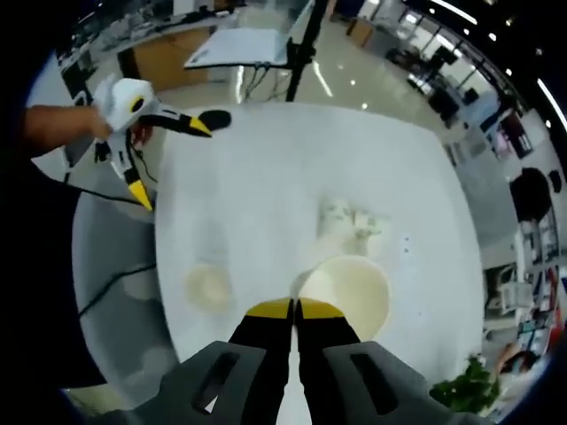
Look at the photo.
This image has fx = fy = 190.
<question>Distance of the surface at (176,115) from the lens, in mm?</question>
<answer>approx. 230 mm</answer>
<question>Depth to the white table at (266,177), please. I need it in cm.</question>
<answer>approx. 41 cm</answer>
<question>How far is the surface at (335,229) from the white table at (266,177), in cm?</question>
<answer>approx. 19 cm</answer>
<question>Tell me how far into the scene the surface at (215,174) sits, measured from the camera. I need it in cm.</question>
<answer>approx. 38 cm</answer>
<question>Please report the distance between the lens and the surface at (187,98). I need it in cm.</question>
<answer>approx. 132 cm</answer>
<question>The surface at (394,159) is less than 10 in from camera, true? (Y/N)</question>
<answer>N</answer>
